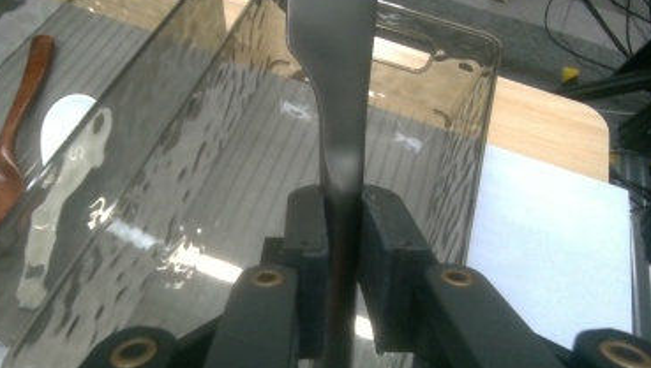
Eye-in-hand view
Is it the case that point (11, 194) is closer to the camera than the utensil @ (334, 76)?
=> no
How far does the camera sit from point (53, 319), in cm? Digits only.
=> 14.5
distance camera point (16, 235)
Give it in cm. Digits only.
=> 16.1
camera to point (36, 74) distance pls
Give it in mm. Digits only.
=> 269
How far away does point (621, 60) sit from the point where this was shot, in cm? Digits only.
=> 139.4
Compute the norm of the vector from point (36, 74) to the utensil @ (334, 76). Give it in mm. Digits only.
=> 279
